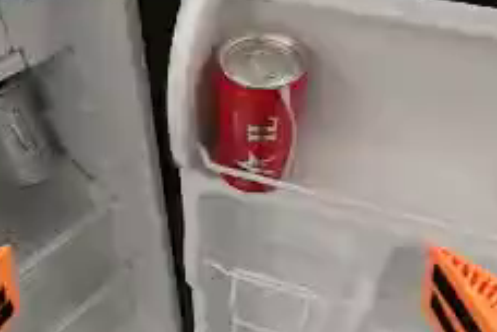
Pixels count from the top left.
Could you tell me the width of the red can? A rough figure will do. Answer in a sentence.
Measured across, the red can comes to 5 cm.
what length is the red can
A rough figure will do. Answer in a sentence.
The span of the red can along its longest direction is 11 cm.
